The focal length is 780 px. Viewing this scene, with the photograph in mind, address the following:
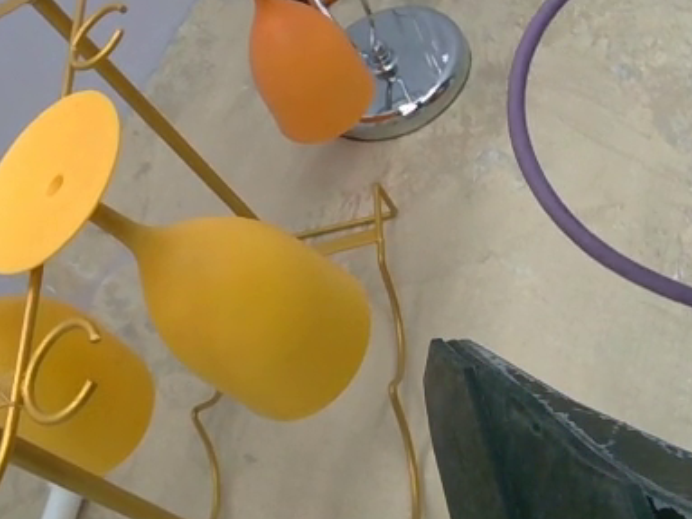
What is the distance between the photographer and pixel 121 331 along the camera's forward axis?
683mm

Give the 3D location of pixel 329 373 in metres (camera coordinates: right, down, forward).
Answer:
(-0.009, 0.052, 0.359)

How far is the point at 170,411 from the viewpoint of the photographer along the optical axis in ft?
2.04

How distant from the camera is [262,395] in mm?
351

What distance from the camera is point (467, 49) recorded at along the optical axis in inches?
27.45

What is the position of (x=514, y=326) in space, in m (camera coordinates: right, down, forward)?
(0.113, 0.045, 0.557)

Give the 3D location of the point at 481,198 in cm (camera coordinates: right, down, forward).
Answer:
(10.3, -4.8, 62.0)

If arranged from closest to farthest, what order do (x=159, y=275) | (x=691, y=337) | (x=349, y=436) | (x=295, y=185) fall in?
(x=159, y=275)
(x=691, y=337)
(x=349, y=436)
(x=295, y=185)

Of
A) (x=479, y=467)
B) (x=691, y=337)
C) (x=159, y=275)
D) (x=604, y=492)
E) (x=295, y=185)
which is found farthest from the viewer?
(x=295, y=185)

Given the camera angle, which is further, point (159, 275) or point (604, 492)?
point (159, 275)

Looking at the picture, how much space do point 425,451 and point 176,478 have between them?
19.4cm

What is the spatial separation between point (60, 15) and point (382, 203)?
329 millimetres

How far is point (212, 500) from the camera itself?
56.9 centimetres

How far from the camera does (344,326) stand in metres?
0.36

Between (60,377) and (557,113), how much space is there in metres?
0.44

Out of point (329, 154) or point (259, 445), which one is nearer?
point (259, 445)

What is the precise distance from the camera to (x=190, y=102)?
0.81 meters

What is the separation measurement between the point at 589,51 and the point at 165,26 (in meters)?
0.47

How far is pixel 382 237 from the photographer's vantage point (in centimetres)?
58.1

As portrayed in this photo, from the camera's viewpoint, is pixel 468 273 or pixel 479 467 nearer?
pixel 479 467

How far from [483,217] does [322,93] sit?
0.511ft

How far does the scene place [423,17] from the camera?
2.350ft

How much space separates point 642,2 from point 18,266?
577mm
